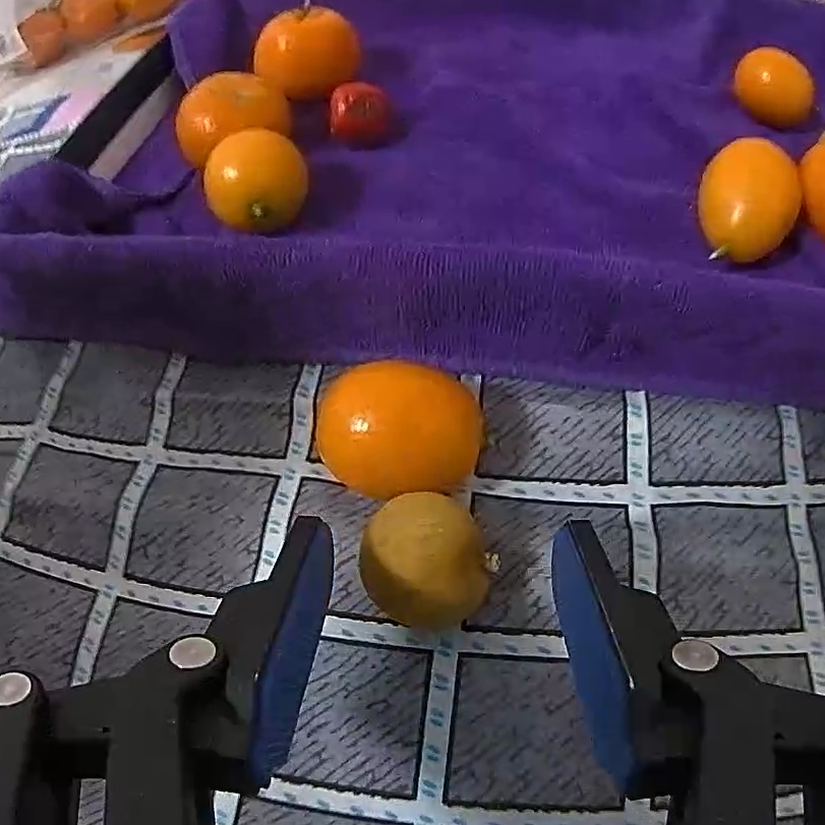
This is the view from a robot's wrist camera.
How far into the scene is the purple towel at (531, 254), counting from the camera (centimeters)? Around 13.4 centimeters.
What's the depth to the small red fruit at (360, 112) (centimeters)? Approximately 20.2 centimeters.
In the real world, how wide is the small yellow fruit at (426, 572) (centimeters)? Looks like 2.6 centimeters.
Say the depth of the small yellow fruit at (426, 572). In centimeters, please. 11.6 centimeters from the camera.
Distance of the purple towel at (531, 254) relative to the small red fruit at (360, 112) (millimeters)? Around 105 millimeters, point to point.
